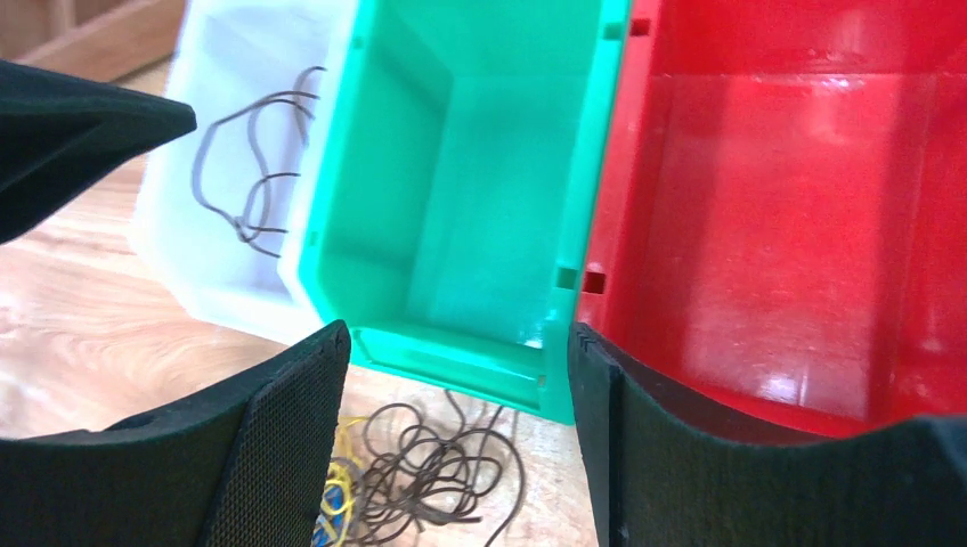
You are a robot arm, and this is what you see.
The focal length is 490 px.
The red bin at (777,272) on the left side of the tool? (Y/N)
N
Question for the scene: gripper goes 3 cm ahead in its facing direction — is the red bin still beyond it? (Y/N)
Y
